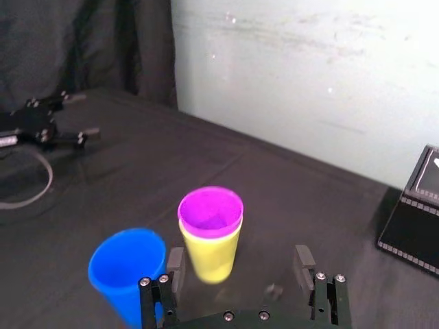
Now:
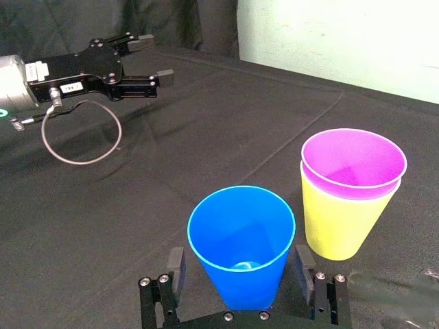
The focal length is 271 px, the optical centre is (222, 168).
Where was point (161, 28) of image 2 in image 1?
[104, 72]
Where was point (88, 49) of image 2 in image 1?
[23, 109]
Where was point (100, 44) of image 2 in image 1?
[36, 104]
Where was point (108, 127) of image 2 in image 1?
[42, 169]
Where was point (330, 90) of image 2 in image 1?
[239, 142]
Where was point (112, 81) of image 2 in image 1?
[43, 138]
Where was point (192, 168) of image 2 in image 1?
[116, 209]
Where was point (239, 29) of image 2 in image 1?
[179, 76]
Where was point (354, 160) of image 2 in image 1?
[223, 209]
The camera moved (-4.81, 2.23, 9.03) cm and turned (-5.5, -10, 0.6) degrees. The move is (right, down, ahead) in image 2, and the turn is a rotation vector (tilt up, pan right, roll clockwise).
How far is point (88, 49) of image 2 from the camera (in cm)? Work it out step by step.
Match in image 1: (23, 109)
Lens distortion: small
With the camera's turn undone = (23, 109) rotated by (5.5, 10, -0.6) degrees = (84, 90)
Shift in y = 90 − 49 = 41 px
Pixels from centre = 90 − 168 = -78 px
Depth = (focal length × move down − pixels from centre × move ahead) ÷ shift = (271 × 2.23 − (-78) × 9.03) ÷ 41 = (604.33 − (-704.34)) ÷ 41 = 1308.67 ÷ 41 = 31.9 cm
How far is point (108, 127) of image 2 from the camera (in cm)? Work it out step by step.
Match in image 1: (42, 169)
Lens distortion: small
With the camera's turn undone = (42, 169) rotated by (5.5, 10, -0.6) degrees = (103, 145)
Shift in y = 145 − 127 = 18 px
Pixels from centre = 145 − 168 = -23 px
Depth = (focal length × move down − pixels from centre × move ahead) ÷ shift = (271 × 2.23 − (-23) × 9.03) ÷ 18 = (604.33 − (-207.69)) ÷ 18 = 812.02 ÷ 18 = 45.1 cm
